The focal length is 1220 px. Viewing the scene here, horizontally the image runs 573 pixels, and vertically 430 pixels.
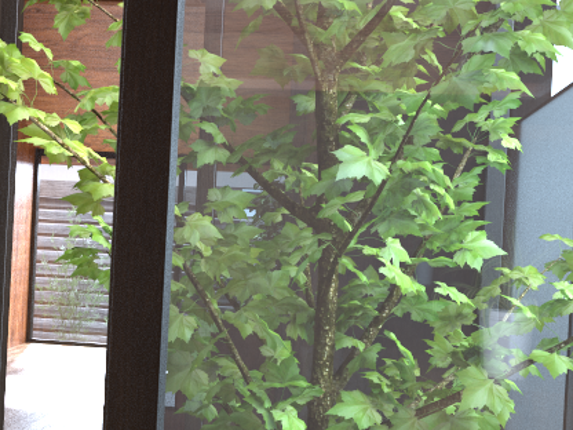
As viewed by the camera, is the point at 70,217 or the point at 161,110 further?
the point at 70,217

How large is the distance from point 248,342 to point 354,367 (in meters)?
0.09

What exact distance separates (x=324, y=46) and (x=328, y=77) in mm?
28

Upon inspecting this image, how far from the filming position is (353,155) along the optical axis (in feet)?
3.53

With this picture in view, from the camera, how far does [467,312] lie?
1.07 m

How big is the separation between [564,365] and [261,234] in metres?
0.28

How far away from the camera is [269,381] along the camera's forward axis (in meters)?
1.08

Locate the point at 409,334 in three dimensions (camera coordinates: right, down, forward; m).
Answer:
(0.10, 0.10, 1.07)

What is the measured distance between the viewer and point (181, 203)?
3.56 ft

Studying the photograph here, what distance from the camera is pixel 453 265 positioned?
1.07 meters

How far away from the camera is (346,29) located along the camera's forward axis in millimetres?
1077

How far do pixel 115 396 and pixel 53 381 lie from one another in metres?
6.67

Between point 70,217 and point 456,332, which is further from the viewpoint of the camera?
point 70,217

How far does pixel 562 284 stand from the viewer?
3.49ft

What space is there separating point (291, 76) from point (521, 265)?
0.25 meters

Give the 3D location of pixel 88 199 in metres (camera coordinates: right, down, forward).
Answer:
(-0.29, -0.02, 1.80)

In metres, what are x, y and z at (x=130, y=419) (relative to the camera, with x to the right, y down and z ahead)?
(-0.14, 0.18, 1.07)

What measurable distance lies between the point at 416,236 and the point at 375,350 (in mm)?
105

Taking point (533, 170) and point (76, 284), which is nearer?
point (533, 170)

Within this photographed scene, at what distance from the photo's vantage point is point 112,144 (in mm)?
2241

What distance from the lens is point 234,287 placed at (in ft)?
3.55
